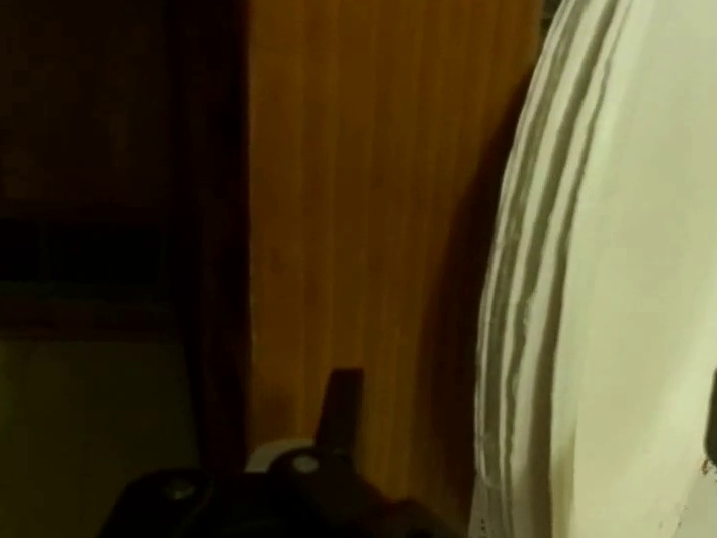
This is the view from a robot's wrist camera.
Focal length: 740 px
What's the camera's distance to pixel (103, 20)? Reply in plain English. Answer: The camera is separated from pixel (103, 20) by 1057 mm.
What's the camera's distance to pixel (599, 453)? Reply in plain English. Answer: The camera is separated from pixel (599, 453) by 276 mm.
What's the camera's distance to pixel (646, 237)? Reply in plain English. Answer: The camera is separated from pixel (646, 237) by 261 mm.
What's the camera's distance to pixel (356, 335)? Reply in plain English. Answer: The camera is separated from pixel (356, 335) by 181 mm.
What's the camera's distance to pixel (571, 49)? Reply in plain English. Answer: The camera is separated from pixel (571, 49) by 166 mm.
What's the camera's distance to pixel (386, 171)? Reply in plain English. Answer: The camera is separated from pixel (386, 171) by 168 mm.
